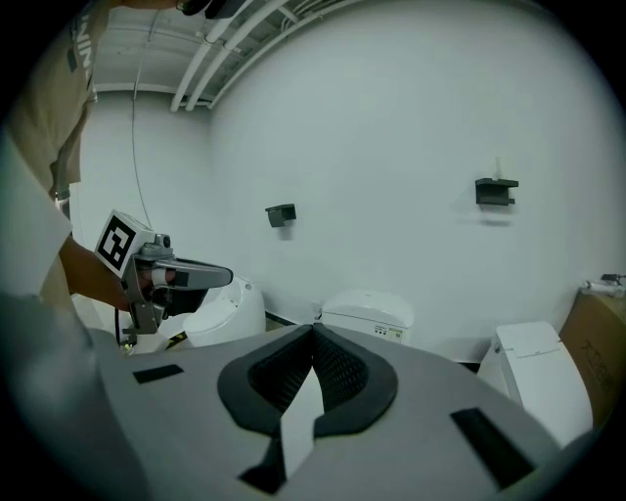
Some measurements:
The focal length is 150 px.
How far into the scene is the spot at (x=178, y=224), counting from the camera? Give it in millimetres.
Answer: 1169 mm.
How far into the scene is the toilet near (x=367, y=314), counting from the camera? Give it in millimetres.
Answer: 518 mm.
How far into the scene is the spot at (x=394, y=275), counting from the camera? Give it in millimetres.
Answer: 702 mm.
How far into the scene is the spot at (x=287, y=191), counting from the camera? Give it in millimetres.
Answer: 927 mm.
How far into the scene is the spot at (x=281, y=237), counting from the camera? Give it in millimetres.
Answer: 1070 mm.
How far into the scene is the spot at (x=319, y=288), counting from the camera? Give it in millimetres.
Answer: 1003 mm.
